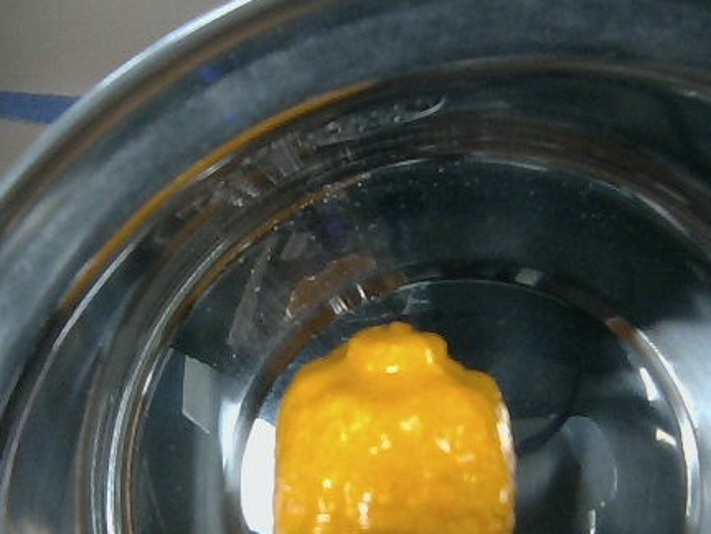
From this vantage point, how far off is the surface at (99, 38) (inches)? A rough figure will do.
~10 in
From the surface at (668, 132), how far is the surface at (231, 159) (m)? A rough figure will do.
~0.10 m
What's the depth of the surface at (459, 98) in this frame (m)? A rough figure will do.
~0.17 m
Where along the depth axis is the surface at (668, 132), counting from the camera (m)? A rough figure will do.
~0.18 m
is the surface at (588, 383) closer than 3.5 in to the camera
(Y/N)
N
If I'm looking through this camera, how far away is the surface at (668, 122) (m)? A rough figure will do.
~0.17 m
